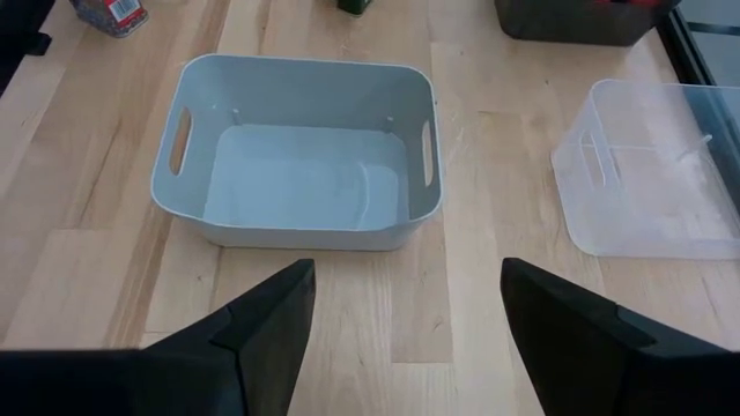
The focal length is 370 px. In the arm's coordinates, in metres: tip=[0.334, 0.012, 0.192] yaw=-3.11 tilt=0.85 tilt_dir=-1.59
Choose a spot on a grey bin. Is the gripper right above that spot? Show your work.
Grey bin: at (309, 172)
Where the gripper would land: (373, 355)
Gap right in the picture ≈ -0.060 m
Gap up in the picture ≈ 0.157 m
Picture right, in the arm's axes = (cos(yaw), sin(yaw)) = (cos(-3.11), sin(-3.11)) = (-1.000, -0.032)
Picture up, in the arm's axes = (-sin(yaw), cos(yaw)) = (0.032, -1.000)
Move = gap right · picture right + gap up · picture up = -0.060 · (-1.000, -0.032) + 0.157 · (0.032, -1.000) = (0.065, -0.155) m
New position = tip + move = (0.334, 0.012) + (0.065, -0.155) = (0.399, -0.143) m
Length of the move = √(0.065² + (-0.155)²) = 0.168 m
Lined up (within 0.02 m)? 0.168 ≥ 0.02, so no
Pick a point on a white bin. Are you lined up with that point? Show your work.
White bin: at (645, 157)
Where the gripper would land: (373, 355)
Gap right in the picture ≈ 0.284 m
Gap up in the picture ≈ 0.194 m
Picture right, in the arm's axes = (cos(yaw), sin(yaw)) = (cos(-3.11), sin(-3.11)) = (-1.000, -0.032)
Picture up, in the arm's axes = (-sin(yaw), cos(yaw)) = (0.032, -1.000)
Move = gap right · picture right + gap up · picture up = 0.284 · (-1.000, -0.032) + 0.194 · (0.032, -1.000) = (-0.278, -0.203) m
New position = tip + move = (0.334, 0.012) + (-0.278, -0.203) = (0.056, -0.191) m
Length of the move = √((-0.278)² + (-0.203)²) = 0.344 m
Lined up (within 0.02 m)? 0.344 ≥ 0.02, so no
